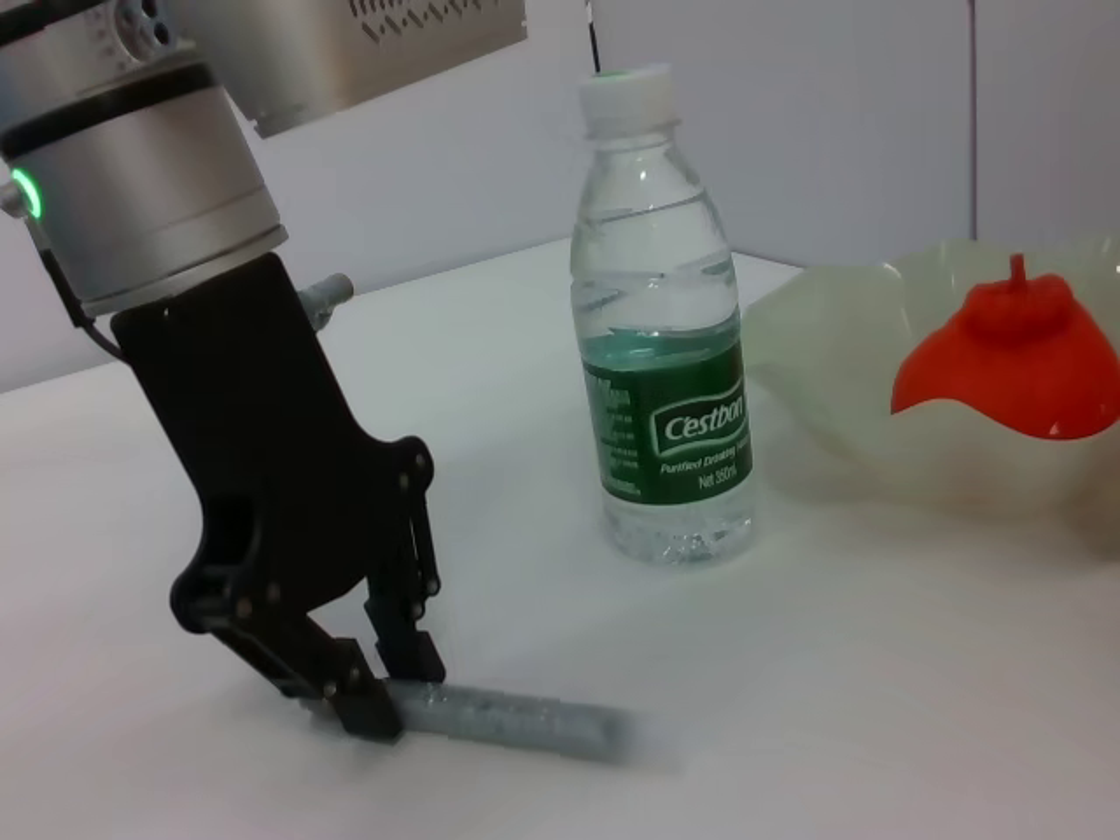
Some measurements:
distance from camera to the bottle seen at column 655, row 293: 37 centimeters
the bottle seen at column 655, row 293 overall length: 18 centimeters
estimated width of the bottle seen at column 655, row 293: 6 centimeters
